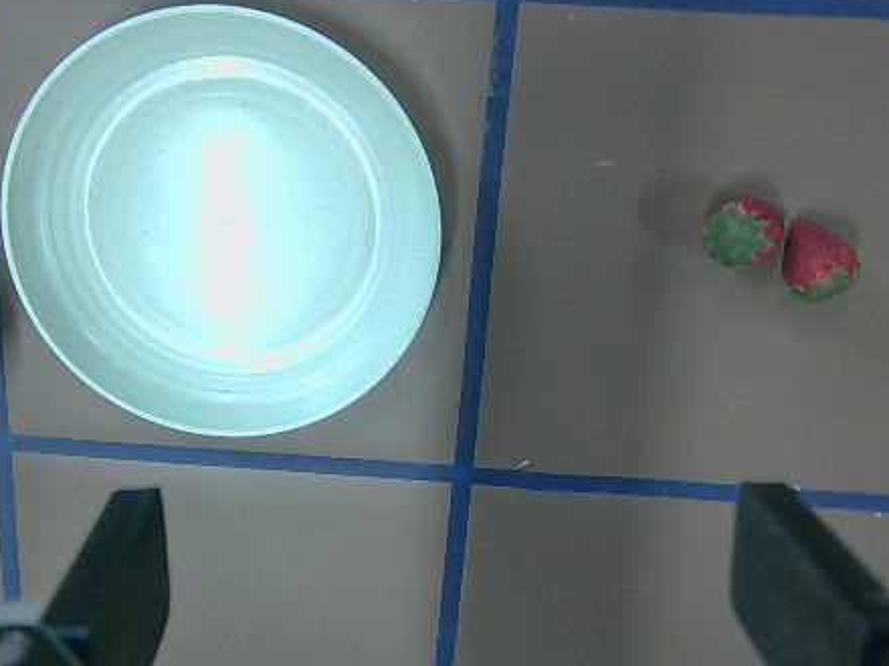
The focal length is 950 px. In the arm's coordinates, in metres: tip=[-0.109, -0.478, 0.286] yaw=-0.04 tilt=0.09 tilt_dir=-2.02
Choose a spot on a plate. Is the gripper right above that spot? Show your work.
Plate: at (223, 206)
Spot straight below the gripper: (440, 193)
Offset right in the picture ≈ -0.100 m
Offset up in the picture ≈ -0.009 m
Picture right, in the arm's axes = (cos(yaw), sin(yaw)) = (cos(-0.04), sin(-0.04)) = (0.999, -0.040)
Picture up, in the arm's axes = (-sin(yaw), cos(yaw)) = (0.040, 0.999)
Move = offset right × picture right + offset up × picture up = -0.100 × (0.999, -0.040) + (-0.009) × (0.040, 0.999) = (-0.100, -0.005) m
Target = tip + move = (-0.109, -0.478) + (-0.100, -0.005) = (-0.209, -0.483) m
Length of the move = √((-0.100)² + (-0.005)²) = 0.100 m
Lined up (within 0.02 m)? 0.100 ≥ 0.02, so no
